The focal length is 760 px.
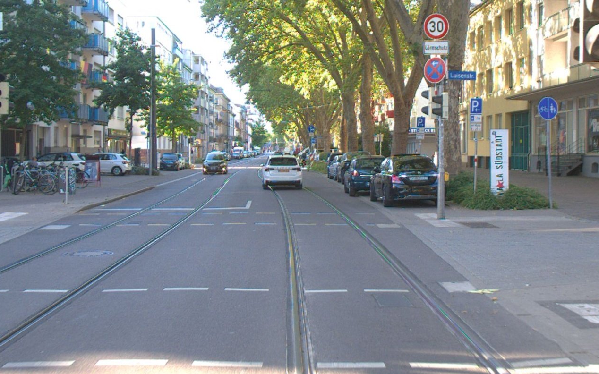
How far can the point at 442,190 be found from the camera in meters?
21.6

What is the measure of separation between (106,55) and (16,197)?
126ft

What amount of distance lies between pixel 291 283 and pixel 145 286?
1.72 m

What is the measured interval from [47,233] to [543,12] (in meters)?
37.6

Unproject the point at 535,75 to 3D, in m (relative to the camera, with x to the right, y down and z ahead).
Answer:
(15.10, -6.79, 48.42)

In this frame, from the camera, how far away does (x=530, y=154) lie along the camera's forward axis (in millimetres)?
49749

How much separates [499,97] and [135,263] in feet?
161

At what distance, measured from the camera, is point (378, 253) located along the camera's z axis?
39.2 feet

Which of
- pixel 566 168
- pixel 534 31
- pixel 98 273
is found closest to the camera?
pixel 98 273

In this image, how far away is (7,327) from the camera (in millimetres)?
6987

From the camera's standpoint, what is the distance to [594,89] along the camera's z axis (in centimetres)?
3887

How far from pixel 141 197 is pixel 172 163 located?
129 feet

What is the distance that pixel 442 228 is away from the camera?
15.9 meters

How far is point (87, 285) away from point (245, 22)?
49585mm

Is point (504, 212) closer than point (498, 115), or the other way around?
point (504, 212)

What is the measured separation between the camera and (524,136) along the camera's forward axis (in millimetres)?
51736

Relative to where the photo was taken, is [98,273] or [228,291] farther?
[98,273]

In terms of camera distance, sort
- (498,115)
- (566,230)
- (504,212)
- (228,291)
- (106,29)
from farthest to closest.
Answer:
(106,29)
(498,115)
(504,212)
(566,230)
(228,291)

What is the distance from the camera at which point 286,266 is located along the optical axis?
34.7 ft

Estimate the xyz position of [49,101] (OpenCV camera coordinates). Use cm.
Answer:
(-1099, -360, 3353)

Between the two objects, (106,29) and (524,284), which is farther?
(106,29)

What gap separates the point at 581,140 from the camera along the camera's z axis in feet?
134

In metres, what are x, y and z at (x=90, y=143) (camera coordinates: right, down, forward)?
(-17.13, -3.44, 62.72)
